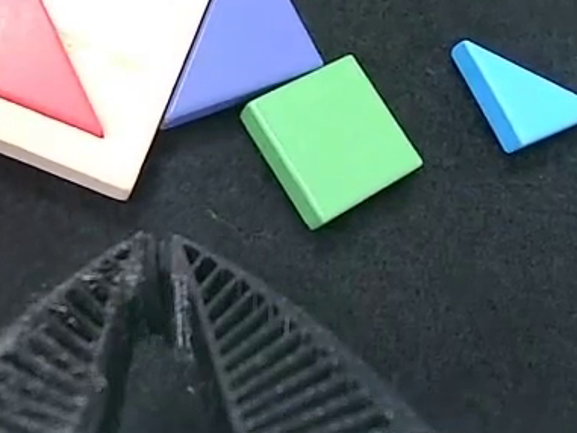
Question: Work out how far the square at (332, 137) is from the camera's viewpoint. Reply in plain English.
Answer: By my estimate, the square at (332, 137) is 17.5 centimeters from the camera.

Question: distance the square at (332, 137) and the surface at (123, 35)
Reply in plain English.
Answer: The segment joining the square at (332, 137) and the surface at (123, 35) has a length of 5.9 centimeters.

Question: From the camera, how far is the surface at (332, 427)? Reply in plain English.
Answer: The distance between the lens and the surface at (332, 427) is 9.2 centimeters.

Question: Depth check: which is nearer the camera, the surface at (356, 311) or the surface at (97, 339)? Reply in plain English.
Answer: Between the surface at (97, 339) and the surface at (356, 311), the nearer to the camera turns out to be the surface at (97, 339).

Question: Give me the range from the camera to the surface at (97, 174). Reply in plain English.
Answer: The surface at (97, 174) lies at roughly 15.4 centimeters from the camera.

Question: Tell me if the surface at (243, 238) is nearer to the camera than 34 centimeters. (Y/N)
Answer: Y

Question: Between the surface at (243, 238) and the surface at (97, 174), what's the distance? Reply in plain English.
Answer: The distance separating the surface at (243, 238) and the surface at (97, 174) is roughly 3.9 centimeters.

